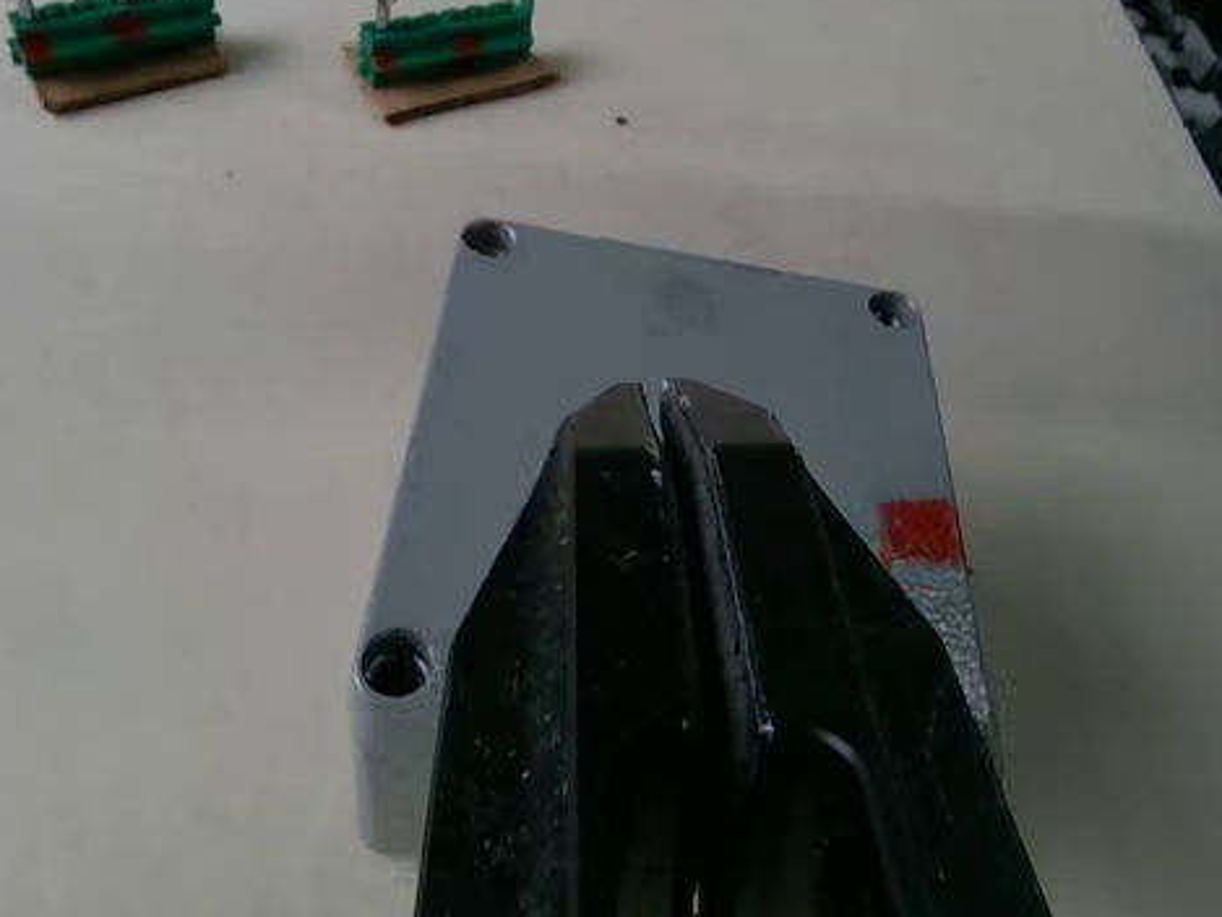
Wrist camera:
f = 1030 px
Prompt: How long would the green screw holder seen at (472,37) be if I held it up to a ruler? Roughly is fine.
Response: 5 cm.

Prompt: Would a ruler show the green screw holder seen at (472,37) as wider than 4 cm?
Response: No.

